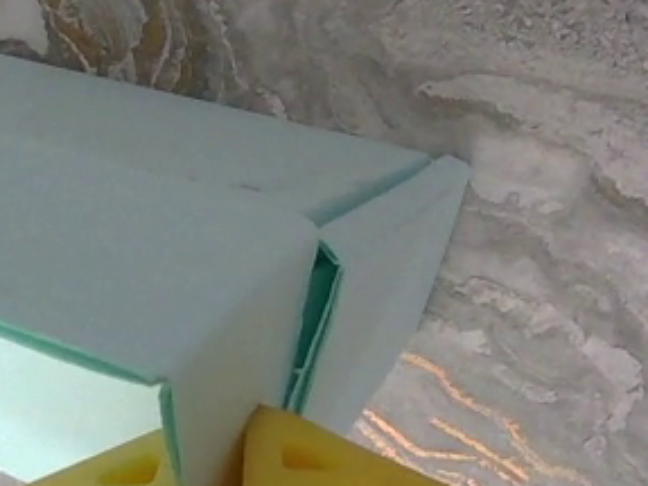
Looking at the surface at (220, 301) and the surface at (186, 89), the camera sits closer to the surface at (220, 301).
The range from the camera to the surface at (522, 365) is 20 centimetres.
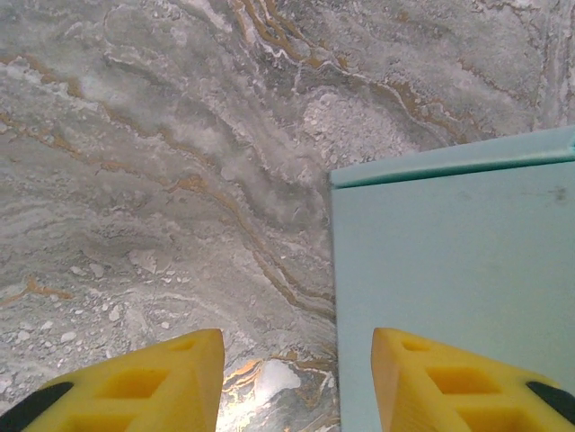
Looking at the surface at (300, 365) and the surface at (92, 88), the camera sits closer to the surface at (92, 88).
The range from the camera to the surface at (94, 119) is 12 centimetres.
